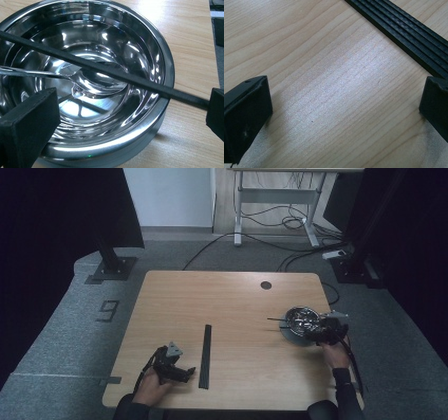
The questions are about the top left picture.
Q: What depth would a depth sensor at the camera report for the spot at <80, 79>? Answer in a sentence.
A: From the lens, the spot at <80, 79> is about 14.1 cm away.
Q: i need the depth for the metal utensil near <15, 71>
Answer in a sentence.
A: The camera depth at the metal utensil near <15, 71> is 10.8 cm.
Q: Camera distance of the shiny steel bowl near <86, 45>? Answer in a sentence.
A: From the lens, the shiny steel bowl near <86, 45> is about 16.0 cm away.
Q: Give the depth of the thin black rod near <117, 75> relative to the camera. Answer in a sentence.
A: Looking through the camera, the thin black rod near <117, 75> is about 9.1 cm away.
